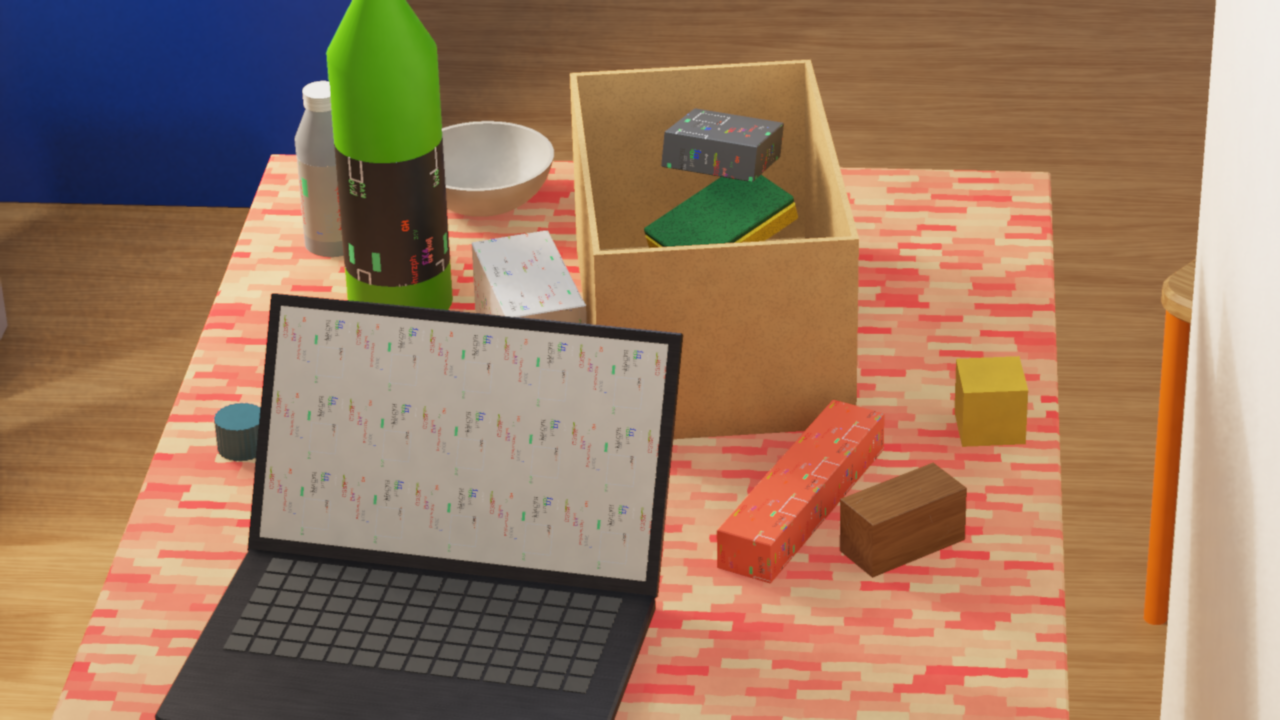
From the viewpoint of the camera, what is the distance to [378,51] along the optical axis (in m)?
2.533

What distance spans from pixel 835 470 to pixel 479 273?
37.0 centimetres

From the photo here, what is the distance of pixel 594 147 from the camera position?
2702 millimetres

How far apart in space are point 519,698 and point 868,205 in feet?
2.477

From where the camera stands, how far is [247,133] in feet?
15.419

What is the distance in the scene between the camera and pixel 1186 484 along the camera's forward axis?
2.944 meters

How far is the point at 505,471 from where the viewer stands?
2.336m

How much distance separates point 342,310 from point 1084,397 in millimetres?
2085

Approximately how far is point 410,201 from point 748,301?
0.319m

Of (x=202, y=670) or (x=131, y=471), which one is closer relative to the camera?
(x=202, y=670)

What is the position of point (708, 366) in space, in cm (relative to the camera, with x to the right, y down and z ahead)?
(5.3, 0.5, 247.5)

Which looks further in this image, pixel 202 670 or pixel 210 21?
pixel 210 21

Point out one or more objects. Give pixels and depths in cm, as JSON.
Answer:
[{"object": "bowl", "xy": [493, 166], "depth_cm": 286.6}, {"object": "sponge", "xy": [725, 215], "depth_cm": 258.2}]

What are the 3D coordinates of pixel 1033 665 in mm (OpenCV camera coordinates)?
(275, 214, 2255)

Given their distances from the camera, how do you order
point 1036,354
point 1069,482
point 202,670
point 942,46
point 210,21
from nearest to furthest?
point 202,670 < point 1036,354 < point 1069,482 < point 210,21 < point 942,46

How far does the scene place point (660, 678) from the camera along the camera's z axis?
2252mm

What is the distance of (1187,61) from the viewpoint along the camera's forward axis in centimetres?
510.1

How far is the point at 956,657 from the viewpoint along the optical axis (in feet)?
7.430
